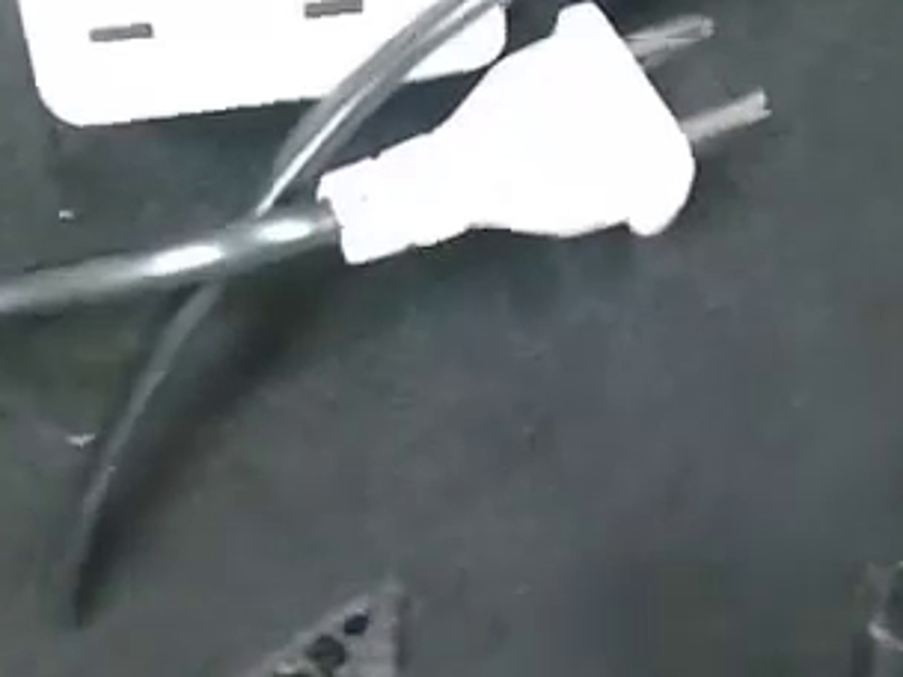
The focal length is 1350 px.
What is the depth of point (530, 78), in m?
0.148
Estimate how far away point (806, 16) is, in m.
0.164
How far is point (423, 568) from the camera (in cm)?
17.9
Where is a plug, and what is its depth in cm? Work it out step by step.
Pixel: (562, 146)
Opposite edges: (485, 76), (593, 232)
Span in the image = sqrt((593 - 485)**2 + (232 - 76)**2) = 190 px
True span ~ 2.2 cm
Depth = focal length * true span / span in the image = 1350 * 2.2 / 190 = 15.6 cm
